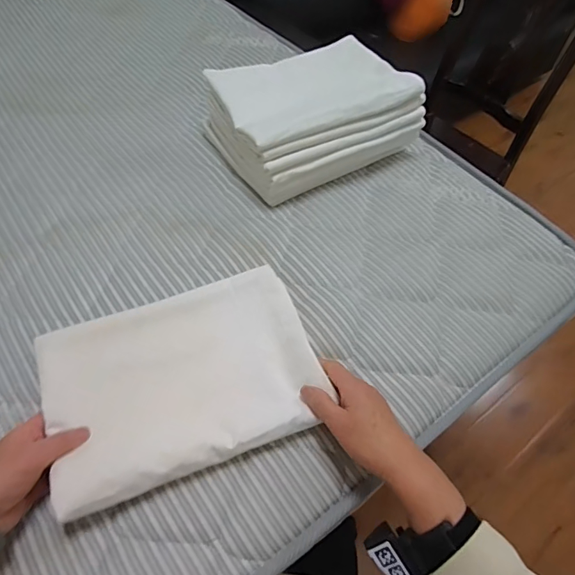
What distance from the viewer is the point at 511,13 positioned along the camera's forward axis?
1.241 m

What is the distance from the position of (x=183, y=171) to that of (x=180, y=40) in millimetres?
515

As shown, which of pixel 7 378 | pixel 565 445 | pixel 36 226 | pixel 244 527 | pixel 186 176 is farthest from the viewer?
pixel 565 445

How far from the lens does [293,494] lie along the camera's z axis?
0.429 metres

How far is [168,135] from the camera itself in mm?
742

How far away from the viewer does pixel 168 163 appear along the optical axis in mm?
703

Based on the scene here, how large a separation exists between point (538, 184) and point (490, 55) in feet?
3.941

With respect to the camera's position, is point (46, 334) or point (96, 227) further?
point (96, 227)

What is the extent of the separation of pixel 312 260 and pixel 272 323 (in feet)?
0.422

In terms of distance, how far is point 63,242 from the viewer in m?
0.584

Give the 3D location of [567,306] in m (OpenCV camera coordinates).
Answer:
(0.394, 0.026, 0.596)

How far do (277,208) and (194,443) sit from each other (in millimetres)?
362

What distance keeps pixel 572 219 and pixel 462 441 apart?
5.074 ft

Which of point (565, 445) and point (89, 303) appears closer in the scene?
point (89, 303)

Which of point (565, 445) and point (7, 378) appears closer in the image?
point (7, 378)

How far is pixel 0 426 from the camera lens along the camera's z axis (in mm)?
448

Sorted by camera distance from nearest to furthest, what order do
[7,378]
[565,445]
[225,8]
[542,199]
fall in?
[7,378], [225,8], [565,445], [542,199]

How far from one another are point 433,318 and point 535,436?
1053mm

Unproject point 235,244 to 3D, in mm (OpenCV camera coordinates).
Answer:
(-71, -59, 591)

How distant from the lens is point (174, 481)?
419 millimetres

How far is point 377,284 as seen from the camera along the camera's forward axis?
57.2 cm

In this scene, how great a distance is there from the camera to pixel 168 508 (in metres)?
0.410

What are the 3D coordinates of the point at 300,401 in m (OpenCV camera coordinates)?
(0.013, 0.119, 0.442)
